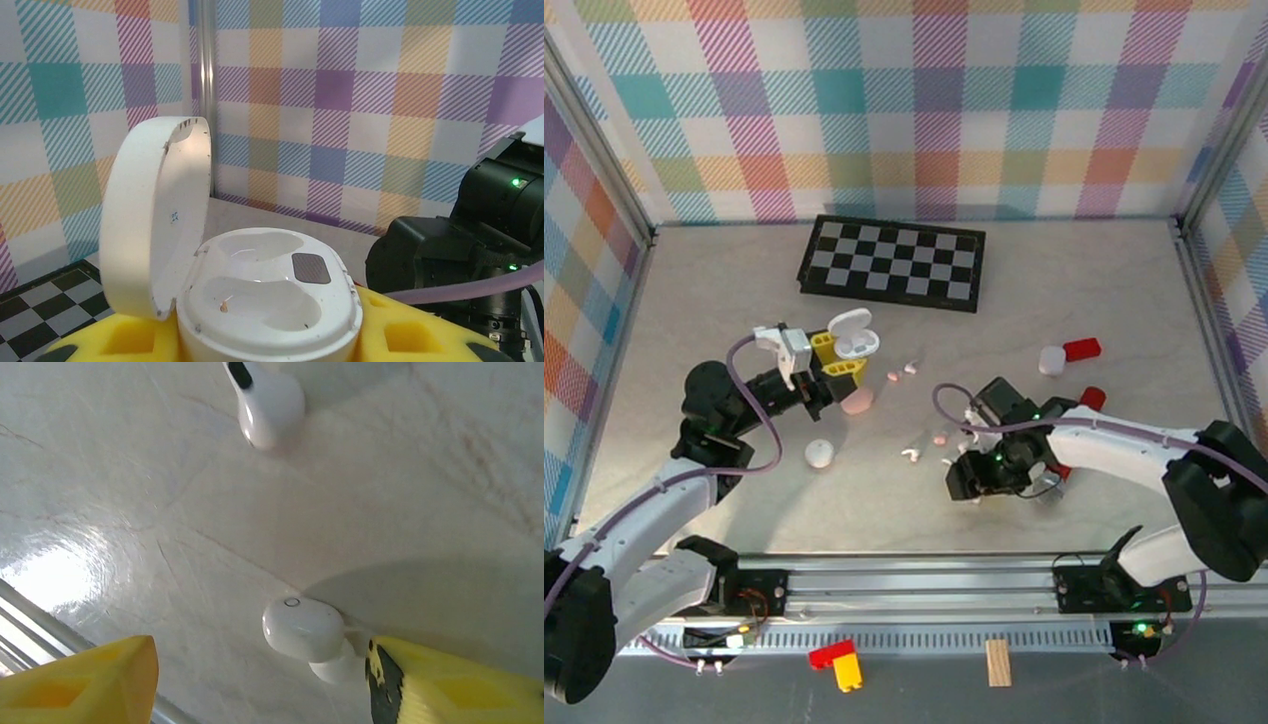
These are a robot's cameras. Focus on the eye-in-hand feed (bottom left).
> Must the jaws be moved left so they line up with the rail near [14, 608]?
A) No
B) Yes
B)
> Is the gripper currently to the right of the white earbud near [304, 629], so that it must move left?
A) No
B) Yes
A)
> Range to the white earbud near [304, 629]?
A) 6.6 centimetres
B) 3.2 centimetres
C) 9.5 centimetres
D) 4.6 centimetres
C)
